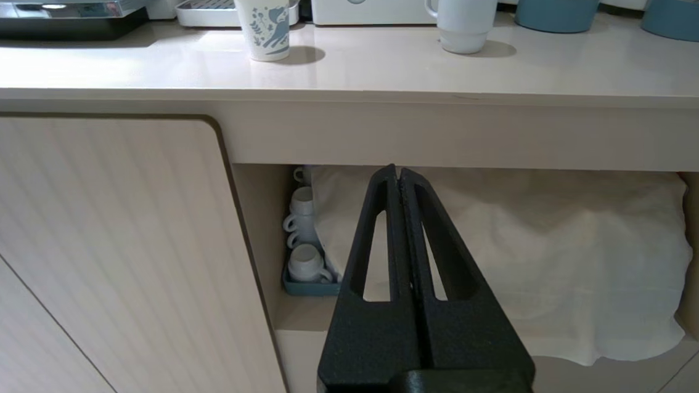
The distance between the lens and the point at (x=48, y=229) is 62.6 centimetres.
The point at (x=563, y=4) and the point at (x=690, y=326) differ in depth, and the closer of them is the point at (x=563, y=4).
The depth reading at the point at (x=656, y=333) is 73.3 centimetres.
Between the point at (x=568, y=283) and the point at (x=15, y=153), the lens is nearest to the point at (x=15, y=153).
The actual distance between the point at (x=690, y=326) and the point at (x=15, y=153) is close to 116.0 centimetres.
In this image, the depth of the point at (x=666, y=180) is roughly 74.1 centimetres.
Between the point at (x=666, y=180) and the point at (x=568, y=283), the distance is 27.9 centimetres.
